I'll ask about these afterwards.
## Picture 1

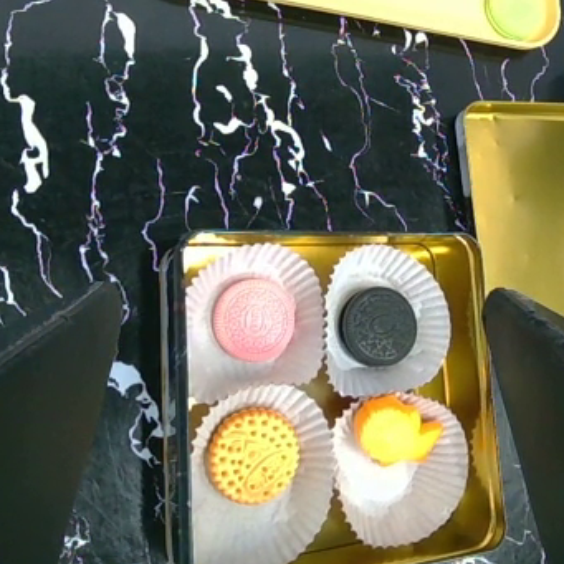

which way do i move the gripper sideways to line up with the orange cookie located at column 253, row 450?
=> Left
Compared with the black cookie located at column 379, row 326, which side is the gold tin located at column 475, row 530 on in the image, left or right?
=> Right
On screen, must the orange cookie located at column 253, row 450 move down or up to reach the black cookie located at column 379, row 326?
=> Up
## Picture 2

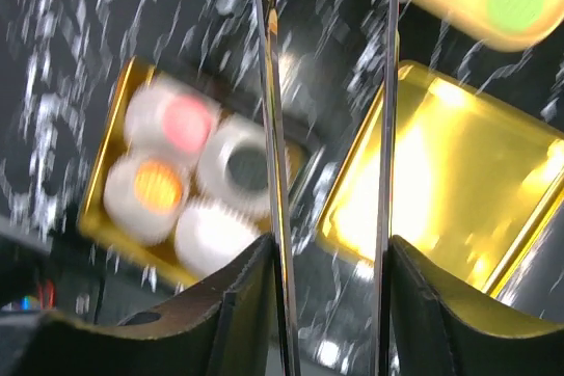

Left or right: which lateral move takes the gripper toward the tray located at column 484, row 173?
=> Right
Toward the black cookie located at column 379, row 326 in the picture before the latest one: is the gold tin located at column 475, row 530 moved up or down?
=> Up
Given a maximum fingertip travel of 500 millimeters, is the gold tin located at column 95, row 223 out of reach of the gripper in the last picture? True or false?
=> False
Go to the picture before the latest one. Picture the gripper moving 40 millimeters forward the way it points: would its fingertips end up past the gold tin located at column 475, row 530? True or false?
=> True
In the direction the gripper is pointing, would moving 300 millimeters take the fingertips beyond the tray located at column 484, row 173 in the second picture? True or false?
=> True
